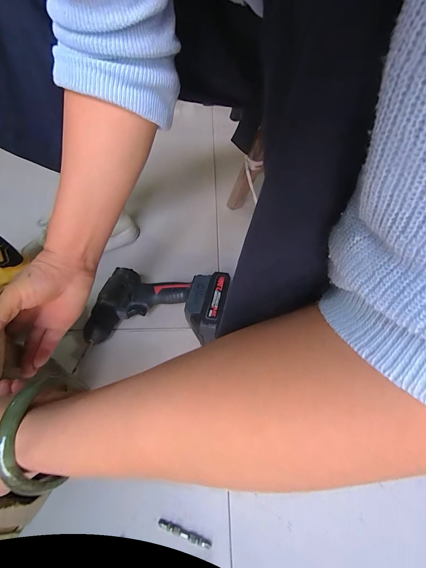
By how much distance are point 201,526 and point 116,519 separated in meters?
0.10

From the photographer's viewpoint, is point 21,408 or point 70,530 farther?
point 70,530

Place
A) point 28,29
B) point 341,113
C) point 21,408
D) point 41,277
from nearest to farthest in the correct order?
point 341,113
point 21,408
point 41,277
point 28,29

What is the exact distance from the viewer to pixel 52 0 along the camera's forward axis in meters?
0.20

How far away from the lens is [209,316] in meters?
0.39

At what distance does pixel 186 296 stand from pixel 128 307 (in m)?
0.10

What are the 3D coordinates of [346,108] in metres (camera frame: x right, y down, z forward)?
(0.063, -0.083, 0.127)

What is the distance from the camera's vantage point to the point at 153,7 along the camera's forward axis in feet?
0.70

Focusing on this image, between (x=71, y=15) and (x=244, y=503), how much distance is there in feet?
1.63

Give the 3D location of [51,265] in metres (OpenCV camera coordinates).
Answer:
(-0.170, -0.019, 0.284)

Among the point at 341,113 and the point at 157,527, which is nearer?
the point at 341,113

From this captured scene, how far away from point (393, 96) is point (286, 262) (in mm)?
98

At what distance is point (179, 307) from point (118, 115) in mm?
307

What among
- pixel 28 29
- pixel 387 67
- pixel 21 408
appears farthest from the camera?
pixel 28 29

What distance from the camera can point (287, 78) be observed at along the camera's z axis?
146 millimetres

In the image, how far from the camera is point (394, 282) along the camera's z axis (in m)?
0.08

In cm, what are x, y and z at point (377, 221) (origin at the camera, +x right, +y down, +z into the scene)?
(5.0, -1.9, 8.2)

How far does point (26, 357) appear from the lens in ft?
0.99

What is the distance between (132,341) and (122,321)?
0.04 metres

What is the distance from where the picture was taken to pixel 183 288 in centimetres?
45.9

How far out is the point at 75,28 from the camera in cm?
21.2

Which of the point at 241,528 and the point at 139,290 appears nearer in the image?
the point at 241,528

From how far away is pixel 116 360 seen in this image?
1.467ft
